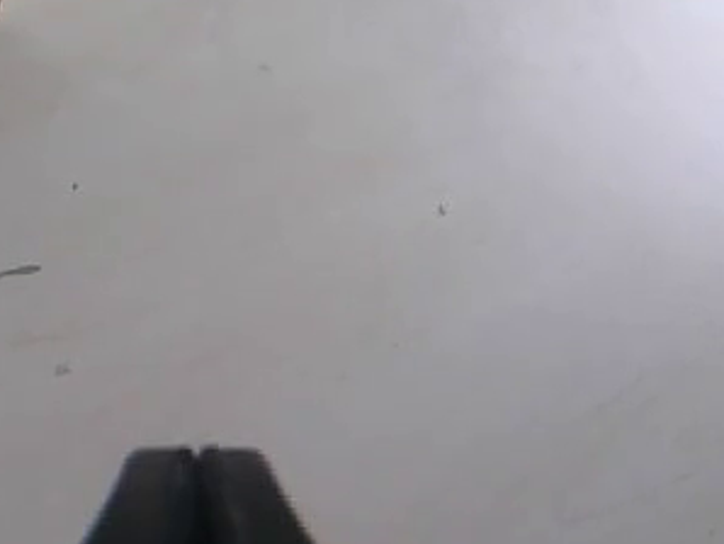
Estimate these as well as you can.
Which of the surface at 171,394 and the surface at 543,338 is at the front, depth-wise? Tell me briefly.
Should be the surface at 171,394.

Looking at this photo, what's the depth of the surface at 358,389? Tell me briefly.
Around 0.388 m.

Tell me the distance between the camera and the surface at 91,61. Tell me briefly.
Depth: 0.383 m.

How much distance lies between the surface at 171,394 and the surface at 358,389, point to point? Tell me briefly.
0.063 m or so.

